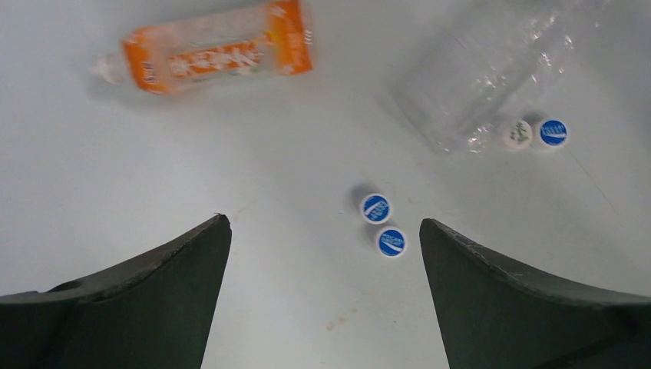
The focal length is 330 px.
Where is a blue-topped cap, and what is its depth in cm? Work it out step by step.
Position in the image: (376, 205)
Opposite edges: (368, 195), (382, 223)
Span in pixels = √((382 − 368)² + (223 − 195)²) = 31 px
True span ≈ 2.9 cm
Distance from the camera = focal length × true span ÷ span in pixels = 330 × 2.9 ÷ 31 = 30.9 cm
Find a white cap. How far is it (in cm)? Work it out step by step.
Position in the image: (550, 130)
Opposite edges: (550, 120), (550, 151)
Span in pixels = 151 − 120 = 31 px
True span ≈ 2.9 cm
Distance from the camera = focal length × true span ÷ span in pixels = 330 × 2.9 ÷ 31 = 30.9 cm
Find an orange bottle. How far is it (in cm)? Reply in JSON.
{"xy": [229, 45], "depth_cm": 29.3}
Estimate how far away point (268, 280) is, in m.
0.327
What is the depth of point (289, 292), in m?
0.325
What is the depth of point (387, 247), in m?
0.307
